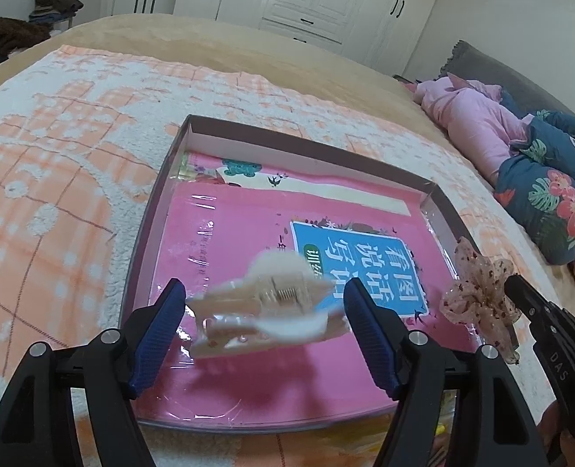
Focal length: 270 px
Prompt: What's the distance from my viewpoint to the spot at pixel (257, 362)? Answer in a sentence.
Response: Along the camera's viewing axis, the spot at pixel (257, 362) is 135 millimetres out.

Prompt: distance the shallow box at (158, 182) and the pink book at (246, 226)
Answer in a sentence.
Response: The actual distance between the shallow box at (158, 182) and the pink book at (246, 226) is close to 73 millimetres.

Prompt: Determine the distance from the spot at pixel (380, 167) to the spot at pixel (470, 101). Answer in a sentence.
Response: The real-world distance between the spot at pixel (380, 167) and the spot at pixel (470, 101) is approximately 764 millimetres.

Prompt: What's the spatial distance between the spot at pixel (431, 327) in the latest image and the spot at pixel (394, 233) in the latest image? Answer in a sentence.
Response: The real-world distance between the spot at pixel (431, 327) in the latest image and the spot at pixel (394, 233) in the latest image is approximately 102 millimetres.

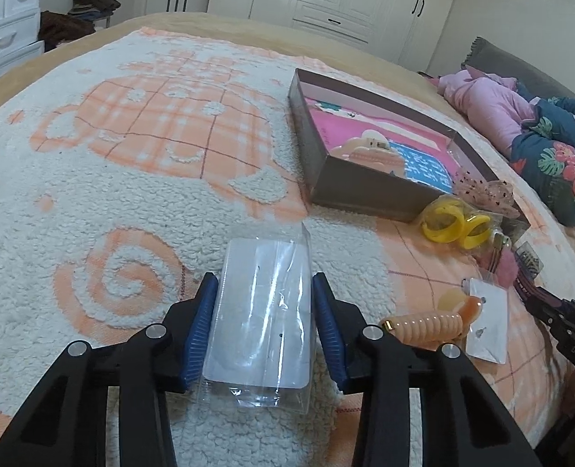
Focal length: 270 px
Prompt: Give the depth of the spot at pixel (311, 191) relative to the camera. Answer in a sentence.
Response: Looking through the camera, the spot at pixel (311, 191) is about 187 millimetres away.

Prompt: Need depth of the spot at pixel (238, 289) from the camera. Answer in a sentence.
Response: The distance between the camera and the spot at pixel (238, 289) comes out to 110 millimetres.

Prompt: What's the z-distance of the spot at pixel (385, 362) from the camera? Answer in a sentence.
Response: The range from the camera to the spot at pixel (385, 362) is 66 millimetres.

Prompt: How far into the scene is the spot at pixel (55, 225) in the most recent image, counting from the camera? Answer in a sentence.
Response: The spot at pixel (55, 225) in the most recent image sits 108 millimetres from the camera.

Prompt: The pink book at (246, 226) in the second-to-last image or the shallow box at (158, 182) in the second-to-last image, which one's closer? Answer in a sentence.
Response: The nearer to the camera, of the shallow box at (158, 182) in the second-to-last image and the pink book at (246, 226) in the second-to-last image, is the shallow box.

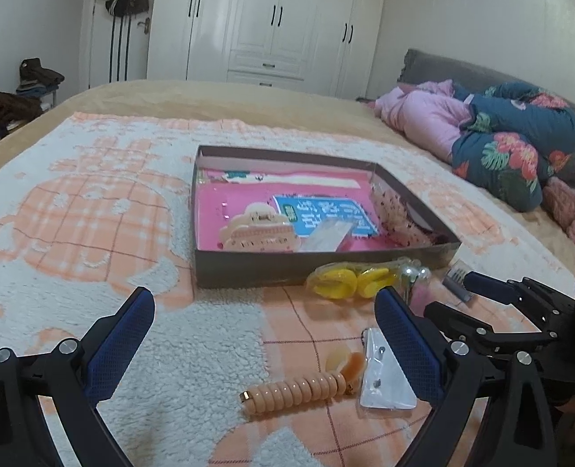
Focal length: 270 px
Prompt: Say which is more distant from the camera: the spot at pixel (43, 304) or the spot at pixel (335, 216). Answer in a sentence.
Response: Of the spot at pixel (43, 304) and the spot at pixel (335, 216), the one farther from the camera is the spot at pixel (335, 216).

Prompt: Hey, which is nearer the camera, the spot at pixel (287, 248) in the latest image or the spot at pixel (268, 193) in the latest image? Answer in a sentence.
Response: Checking the spot at pixel (287, 248) in the latest image against the spot at pixel (268, 193) in the latest image, the one with less depth is the spot at pixel (287, 248) in the latest image.

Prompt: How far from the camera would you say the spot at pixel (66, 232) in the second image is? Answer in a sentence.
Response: From where the picture was taken, the spot at pixel (66, 232) in the second image is about 108 millimetres away.

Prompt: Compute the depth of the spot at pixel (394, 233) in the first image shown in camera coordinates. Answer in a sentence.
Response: The depth of the spot at pixel (394, 233) in the first image shown is 259 millimetres.

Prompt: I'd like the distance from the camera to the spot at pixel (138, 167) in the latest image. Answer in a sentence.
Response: The distance between the lens and the spot at pixel (138, 167) in the latest image is 337 millimetres.

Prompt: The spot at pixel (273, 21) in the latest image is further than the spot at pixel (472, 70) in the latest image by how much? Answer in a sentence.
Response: The distance from the camera to the spot at pixel (273, 21) in the latest image exceeds that to the spot at pixel (472, 70) in the latest image by 716 millimetres.

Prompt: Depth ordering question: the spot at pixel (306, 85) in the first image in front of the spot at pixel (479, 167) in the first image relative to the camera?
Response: yep

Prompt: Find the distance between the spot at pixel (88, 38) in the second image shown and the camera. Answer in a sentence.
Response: Seen from the camera, the spot at pixel (88, 38) in the second image shown lies at a depth of 385 millimetres.

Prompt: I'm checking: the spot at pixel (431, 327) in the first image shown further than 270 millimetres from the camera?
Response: nope

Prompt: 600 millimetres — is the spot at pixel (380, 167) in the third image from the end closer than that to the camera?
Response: yep

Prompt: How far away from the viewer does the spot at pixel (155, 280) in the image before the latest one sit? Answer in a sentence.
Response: The distance between the lens and the spot at pixel (155, 280) in the image before the latest one is 111 millimetres.

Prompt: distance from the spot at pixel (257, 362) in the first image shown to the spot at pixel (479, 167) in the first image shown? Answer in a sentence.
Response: A string stretched from the spot at pixel (257, 362) in the first image shown to the spot at pixel (479, 167) in the first image shown would measure 861 millimetres.

